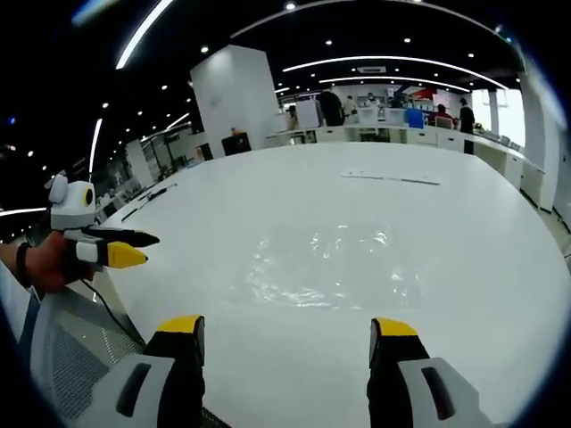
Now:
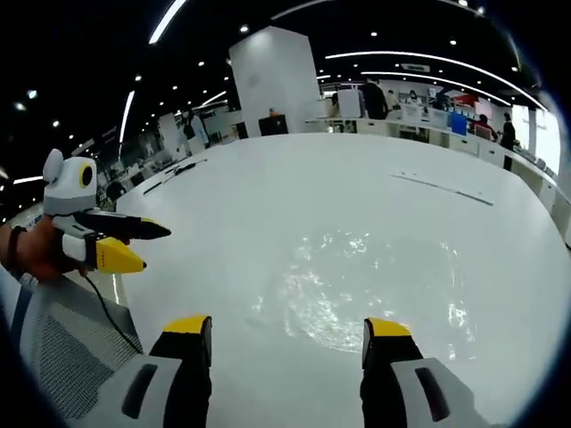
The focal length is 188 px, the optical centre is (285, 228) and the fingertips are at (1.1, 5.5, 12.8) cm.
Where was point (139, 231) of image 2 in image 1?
[134, 240]
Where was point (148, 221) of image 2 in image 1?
[141, 232]
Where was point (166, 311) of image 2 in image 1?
[159, 312]
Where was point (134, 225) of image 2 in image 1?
[130, 235]
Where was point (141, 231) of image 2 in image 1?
[136, 240]
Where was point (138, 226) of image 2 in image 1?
[133, 236]
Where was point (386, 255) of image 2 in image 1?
[339, 244]
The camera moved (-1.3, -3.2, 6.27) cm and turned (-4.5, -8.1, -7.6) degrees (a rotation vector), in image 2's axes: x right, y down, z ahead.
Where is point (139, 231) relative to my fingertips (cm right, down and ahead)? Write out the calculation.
In image 1: (134, 240)
Lens distortion: too large to triangulate
Estimated depth ~ 19.2 cm
Right of the camera ~ -19.2 cm
Down from the camera ~ 0.3 cm
From the fingertips = (right, down, depth) - fingertips = (-19.2, 0.3, 19.2) - (1.1, 5.5, 12.8) = (-20.3, -5.2, 6.4) cm
Between the fingers? no
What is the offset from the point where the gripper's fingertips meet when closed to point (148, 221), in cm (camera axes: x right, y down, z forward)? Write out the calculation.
In image 1: (141, 232)
Lens distortion: too large to triangulate
Estimated depth ~ 20.1 cm
Right of the camera ~ -18.3 cm
Down from the camera ~ -1.0 cm
From the fingertips = (right, down, depth) - fingertips = (-18.3, -1.0, 20.1) - (1.1, 5.5, 12.8) = (-19.4, -6.5, 7.3) cm
Between the fingers? no
